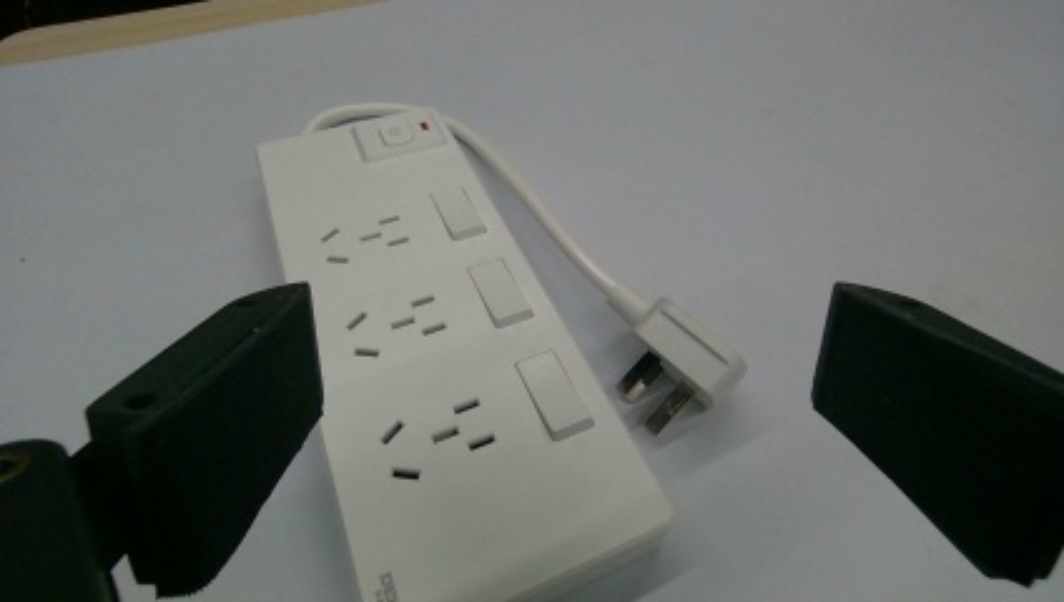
width across the power switch @ x=555, y=397 - 1.2 cm
distance between the power switch @ x=555, y=397 and the power strip @ x=503, y=500 - 3.4 cm
